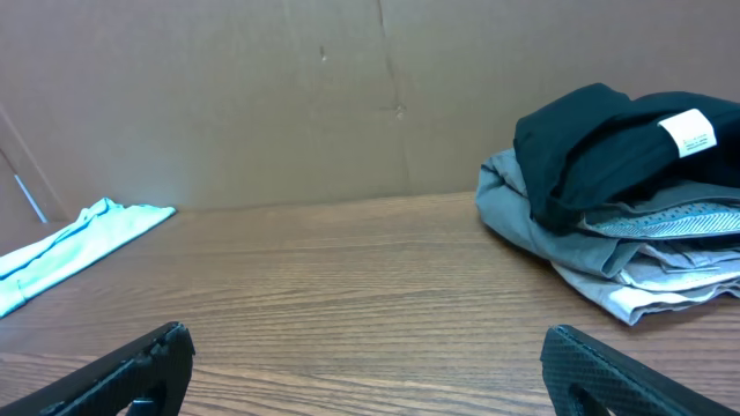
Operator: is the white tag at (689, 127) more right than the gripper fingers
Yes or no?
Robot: Yes.
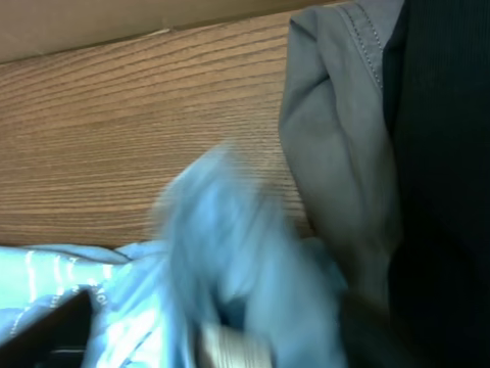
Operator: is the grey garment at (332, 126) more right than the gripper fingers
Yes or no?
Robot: Yes.
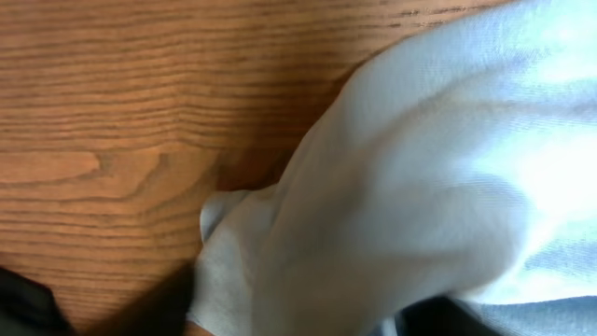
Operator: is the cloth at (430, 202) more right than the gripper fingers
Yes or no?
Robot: Yes.
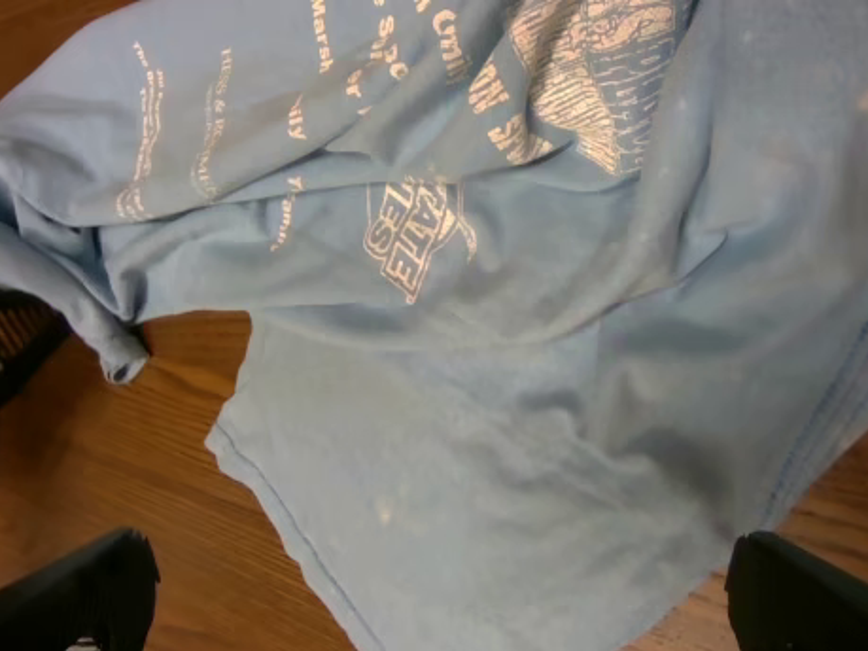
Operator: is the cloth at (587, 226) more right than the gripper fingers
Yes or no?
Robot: Yes.
